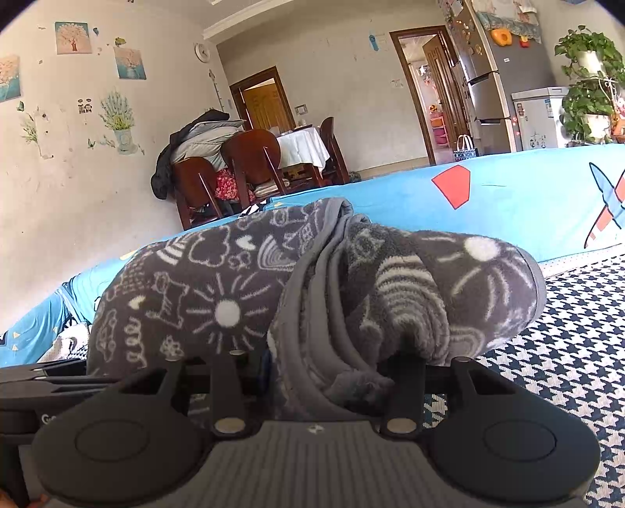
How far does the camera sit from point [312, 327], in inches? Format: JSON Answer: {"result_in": 4}
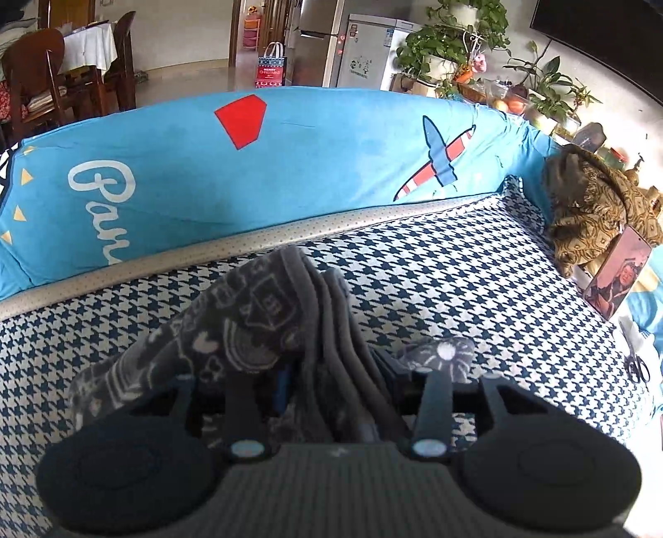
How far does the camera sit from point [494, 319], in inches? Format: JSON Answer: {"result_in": 14}
